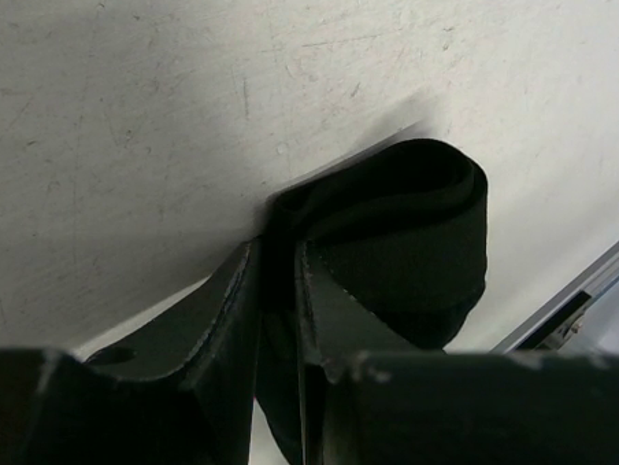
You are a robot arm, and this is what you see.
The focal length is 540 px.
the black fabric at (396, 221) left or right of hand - Right
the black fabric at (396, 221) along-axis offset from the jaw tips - 9 millimeters
